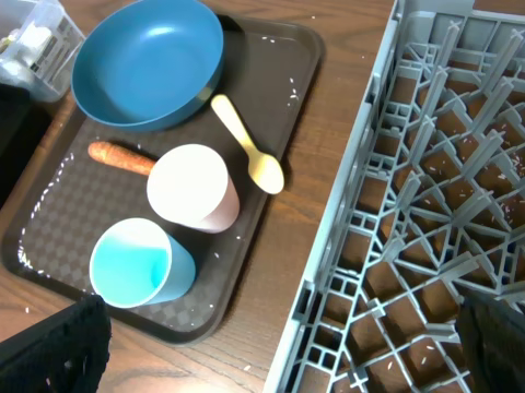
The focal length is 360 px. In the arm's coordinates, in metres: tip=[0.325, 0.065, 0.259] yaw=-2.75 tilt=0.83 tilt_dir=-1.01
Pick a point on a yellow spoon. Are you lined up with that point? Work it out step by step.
Yellow spoon: at (264, 165)
Where the gripper would land if lowered straight down: (325, 336)
Gap right in the image ≈ -0.058 m
Gap up in the image ≈ 0.173 m
Image right, in the arm's axes = (cos(yaw), sin(yaw)) = (cos(-2.75), sin(-2.75)) = (-0.924, -0.382)
Image up, in the arm's axes = (-sin(yaw), cos(yaw)) = (0.382, -0.924)
Move = gap right * image right + gap up * image up = -0.058 * (-0.924, -0.382) + 0.173 * (0.382, -0.924) = (0.120, -0.138) m
Goal = tip + move = (0.325, 0.065) + (0.120, -0.138) = (0.445, -0.073) m
Length of the move = sqrt(0.120^2 + (-0.138)^2) = 0.183 m
Lined up (within 0.02 m)? 0.183 >= 0.02, so no
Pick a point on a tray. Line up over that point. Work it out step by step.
Tray: at (84, 195)
Where the gripper would land if lowered straight down: (325, 336)
Gap right in the image ≈ -0.290 m
Gap up in the image ≈ 0.159 m
Image right, in the arm's axes = (cos(yaw), sin(yaw)) = (cos(-2.75), sin(-2.75)) = (-0.924, -0.382)
Image up, in the arm's axes = (-sin(yaw), cos(yaw)) = (0.382, -0.924)
Move = gap right * image right + gap up * image up = -0.290 * (-0.924, -0.382) + 0.159 * (0.382, -0.924) = (0.329, -0.036) m
Goal = tip + move = (0.325, 0.065) + (0.329, -0.036) = (0.654, 0.029) m
Length of the move = sqrt(0.329^2 + (-0.036)^2) = 0.331 m
Already lined up (within 0.02 m)? 0.331 >= 0.02, so no
